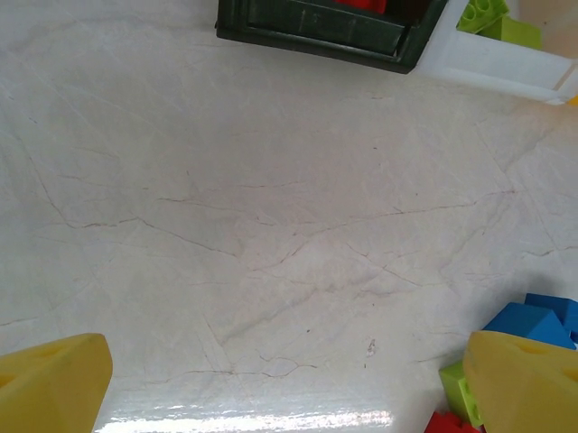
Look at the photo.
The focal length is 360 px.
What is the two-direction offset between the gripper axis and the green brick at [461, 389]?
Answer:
11.0 centimeters to the right; 12.0 centimeters down
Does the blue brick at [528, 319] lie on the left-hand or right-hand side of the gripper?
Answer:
right
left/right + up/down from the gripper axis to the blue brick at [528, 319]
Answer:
16.0 centimeters to the right; 8.9 centimeters down
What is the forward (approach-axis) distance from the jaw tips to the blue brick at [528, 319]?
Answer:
about 10.9 centimeters
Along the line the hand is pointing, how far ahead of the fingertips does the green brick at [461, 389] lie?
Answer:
about 8.2 centimeters
